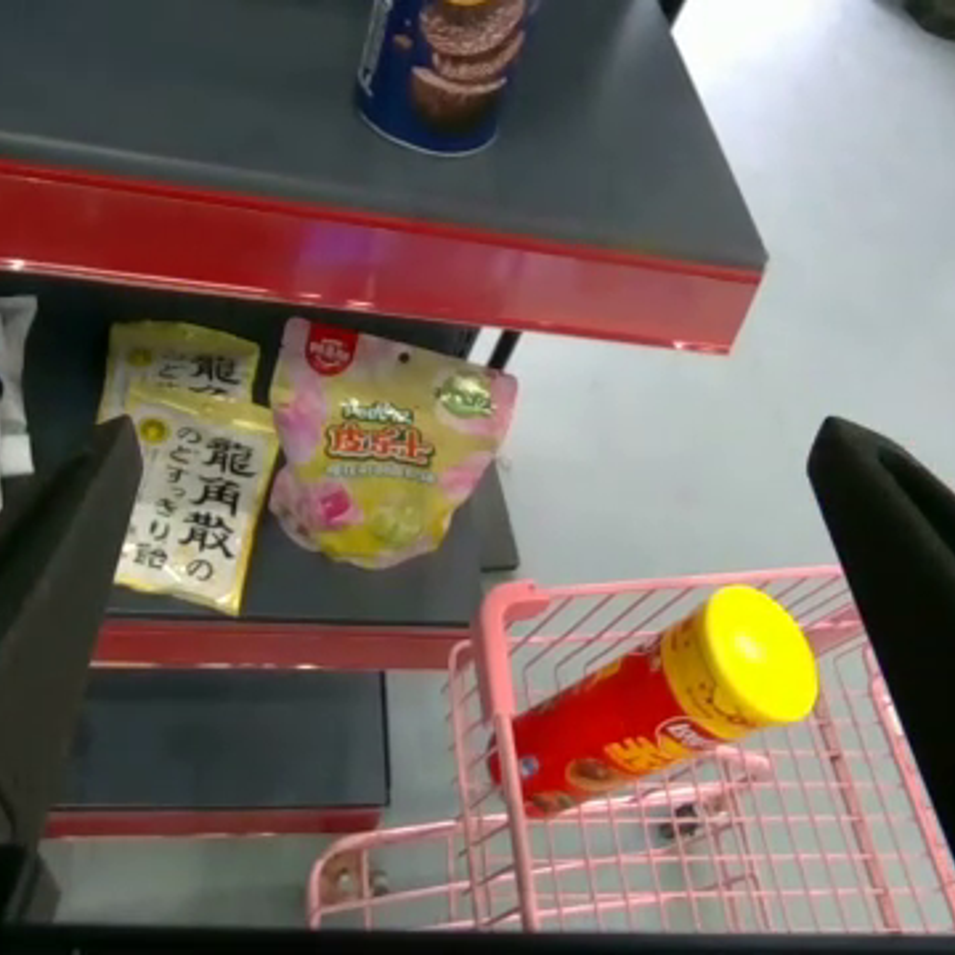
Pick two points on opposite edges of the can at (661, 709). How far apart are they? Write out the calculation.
Real size: about 6.2 cm
Endpoints: (639, 652), (682, 763)
Size in the image = sqrt((682 - 639)^2 + (763 - 652)^2) = 119 px
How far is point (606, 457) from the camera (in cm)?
160.7
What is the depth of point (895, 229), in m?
2.24
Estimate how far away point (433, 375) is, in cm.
62.3
